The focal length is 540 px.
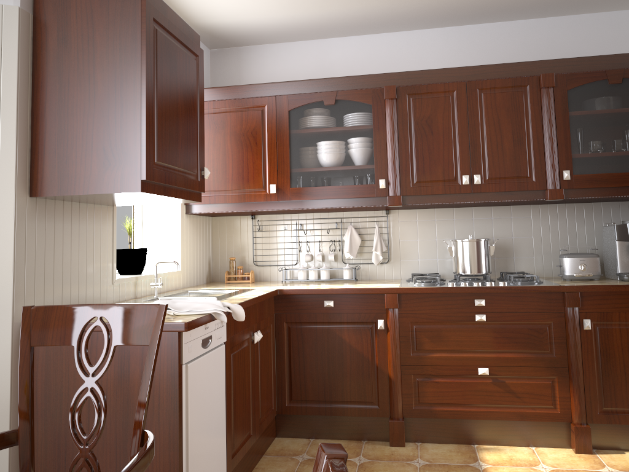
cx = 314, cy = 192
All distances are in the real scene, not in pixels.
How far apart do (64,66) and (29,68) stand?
0.13 m

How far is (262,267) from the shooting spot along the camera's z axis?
144 inches

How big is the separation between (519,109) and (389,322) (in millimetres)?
1367

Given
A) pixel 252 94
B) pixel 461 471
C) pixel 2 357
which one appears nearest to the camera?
pixel 2 357

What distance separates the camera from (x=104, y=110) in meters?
1.95

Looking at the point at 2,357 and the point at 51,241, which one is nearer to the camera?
the point at 2,357

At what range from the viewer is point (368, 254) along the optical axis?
3.53 meters

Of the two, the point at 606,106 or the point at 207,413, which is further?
the point at 606,106

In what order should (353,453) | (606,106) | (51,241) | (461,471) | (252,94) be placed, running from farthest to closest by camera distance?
(252,94), (606,106), (353,453), (461,471), (51,241)

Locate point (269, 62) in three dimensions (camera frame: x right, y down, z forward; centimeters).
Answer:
(-31, -90, 377)

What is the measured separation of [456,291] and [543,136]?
97cm

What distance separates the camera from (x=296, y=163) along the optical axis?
320 centimetres

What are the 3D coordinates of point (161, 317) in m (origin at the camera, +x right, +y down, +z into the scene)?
(-0.33, 0.27, 1.17)

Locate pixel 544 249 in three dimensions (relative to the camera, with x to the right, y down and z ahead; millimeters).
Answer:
(1414, 348, 3337)

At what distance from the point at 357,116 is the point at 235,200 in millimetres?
875

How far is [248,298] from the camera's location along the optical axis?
2.50 m

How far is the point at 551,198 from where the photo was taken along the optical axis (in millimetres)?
2878

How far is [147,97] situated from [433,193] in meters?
1.71

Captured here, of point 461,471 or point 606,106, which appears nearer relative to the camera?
point 461,471

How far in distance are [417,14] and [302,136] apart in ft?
3.45

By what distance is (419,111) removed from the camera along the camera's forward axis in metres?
3.09

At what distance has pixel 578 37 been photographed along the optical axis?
341 cm

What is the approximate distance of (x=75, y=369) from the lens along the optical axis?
186 cm
